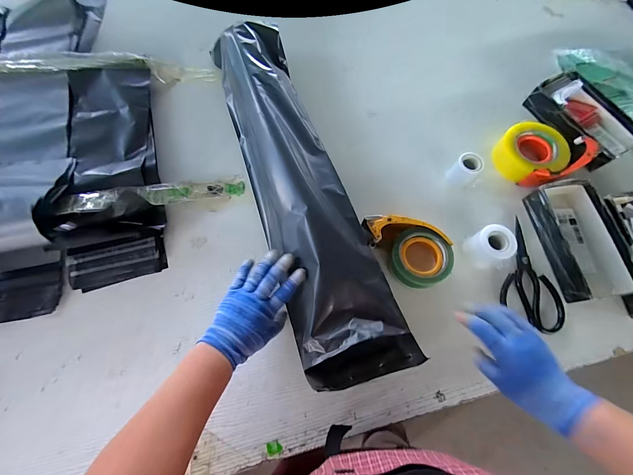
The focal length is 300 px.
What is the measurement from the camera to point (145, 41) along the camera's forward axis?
0.642 metres

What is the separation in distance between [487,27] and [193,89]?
2.284 ft

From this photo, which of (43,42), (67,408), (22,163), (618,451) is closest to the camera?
(618,451)

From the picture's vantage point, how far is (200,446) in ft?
1.461

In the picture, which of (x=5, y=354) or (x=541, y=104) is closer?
(x=5, y=354)

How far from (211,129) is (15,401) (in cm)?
55.3

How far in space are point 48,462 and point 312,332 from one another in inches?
16.85

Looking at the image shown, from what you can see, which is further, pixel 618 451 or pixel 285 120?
pixel 285 120

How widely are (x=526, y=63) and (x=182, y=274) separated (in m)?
0.863

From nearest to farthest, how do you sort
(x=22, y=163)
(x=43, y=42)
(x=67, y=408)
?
(x=67, y=408) → (x=22, y=163) → (x=43, y=42)

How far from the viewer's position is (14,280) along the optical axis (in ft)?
1.638

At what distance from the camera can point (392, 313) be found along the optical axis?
441 millimetres

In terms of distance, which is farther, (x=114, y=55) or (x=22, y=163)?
(x=114, y=55)

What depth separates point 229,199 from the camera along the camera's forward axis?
1.901 feet

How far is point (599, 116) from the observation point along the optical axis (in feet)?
1.995

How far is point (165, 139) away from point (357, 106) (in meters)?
0.410

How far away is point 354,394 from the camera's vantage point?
0.480 m

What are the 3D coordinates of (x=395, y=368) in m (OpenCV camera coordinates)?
(0.123, 0.202, 0.465)

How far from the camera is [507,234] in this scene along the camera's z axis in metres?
0.506

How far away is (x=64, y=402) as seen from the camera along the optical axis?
1.521 ft

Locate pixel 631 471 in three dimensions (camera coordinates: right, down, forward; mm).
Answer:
(314, 233, 299)

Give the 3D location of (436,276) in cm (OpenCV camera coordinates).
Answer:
(20.1, 6.6, 50.2)

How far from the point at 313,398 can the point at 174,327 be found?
0.844 ft
